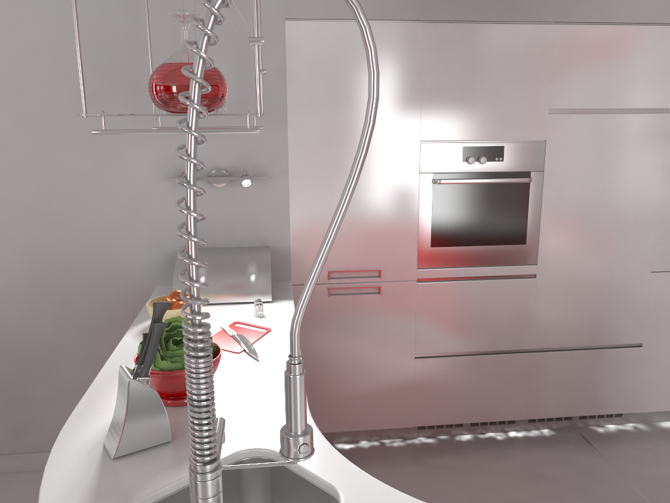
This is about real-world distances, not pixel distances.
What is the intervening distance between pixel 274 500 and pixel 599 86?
2.32 meters

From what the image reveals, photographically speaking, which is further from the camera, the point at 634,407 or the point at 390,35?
the point at 634,407

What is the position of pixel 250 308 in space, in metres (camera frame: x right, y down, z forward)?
(-0.34, 0.23, 2.32)

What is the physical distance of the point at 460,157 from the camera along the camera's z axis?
2674 millimetres

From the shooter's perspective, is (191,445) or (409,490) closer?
(191,445)

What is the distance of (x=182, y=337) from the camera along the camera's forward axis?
1611 mm

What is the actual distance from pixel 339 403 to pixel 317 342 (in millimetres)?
342

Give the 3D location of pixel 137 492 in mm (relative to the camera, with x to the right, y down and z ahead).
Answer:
(-397, 485, 1168)

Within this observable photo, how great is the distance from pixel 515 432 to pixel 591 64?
6.13ft

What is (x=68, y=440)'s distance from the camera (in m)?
1.36

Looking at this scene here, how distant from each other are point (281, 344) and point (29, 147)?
1.44m

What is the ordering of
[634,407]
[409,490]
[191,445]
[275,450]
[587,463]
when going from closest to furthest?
1. [191,445]
2. [275,450]
3. [409,490]
4. [587,463]
5. [634,407]

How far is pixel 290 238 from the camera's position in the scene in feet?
8.75

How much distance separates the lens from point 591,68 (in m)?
2.65

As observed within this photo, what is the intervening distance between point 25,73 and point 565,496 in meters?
2.92

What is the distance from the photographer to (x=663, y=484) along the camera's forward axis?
8.60ft

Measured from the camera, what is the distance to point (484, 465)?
2.78 meters

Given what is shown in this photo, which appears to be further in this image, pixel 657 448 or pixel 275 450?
pixel 657 448

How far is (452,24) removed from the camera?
2540mm

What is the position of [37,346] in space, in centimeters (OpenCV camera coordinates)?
(-136, 43, 264)

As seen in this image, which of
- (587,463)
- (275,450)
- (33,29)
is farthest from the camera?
(587,463)

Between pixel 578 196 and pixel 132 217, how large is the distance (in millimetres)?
2072

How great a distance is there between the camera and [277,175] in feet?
8.52
